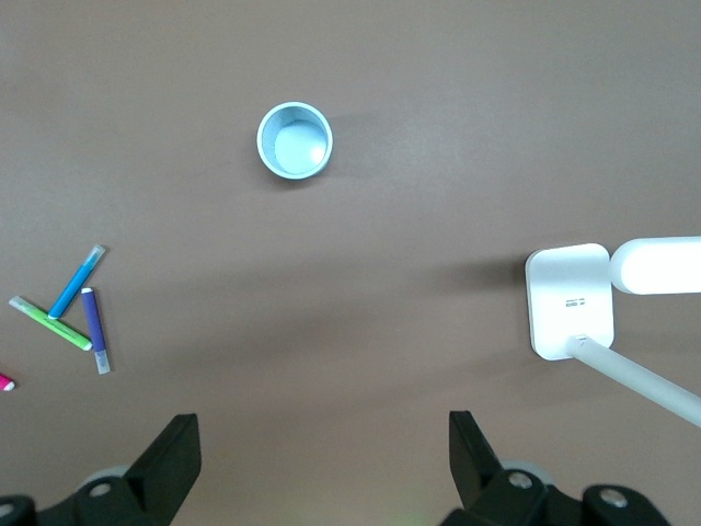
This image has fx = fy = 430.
Prompt: I need to know: is point (518,439) over 2 m from the camera? Return a boolean.
Response: false

Prompt: what is distance of point (347,44) to the camera
A rough figure will do.
Response: approx. 0.58 m

Prompt: Point (383,240) closer than 0.3 m to the lens? Return a boolean.
Response: false

Prompt: What distance is point (662,434) from the camera at? A rough figure will do.
Response: approx. 0.67 m

Prompt: Camera distance of point (583,416)? A rough figure will do.
Response: approx. 0.66 m

Prompt: Measure the straight-line distance from point (662,434) to point (583,416). A rough figure will do.
Response: approx. 0.13 m

Prompt: Measure how far point (403,293) and point (347,44) are from each other. A rough figure will do.
Response: approx. 0.36 m

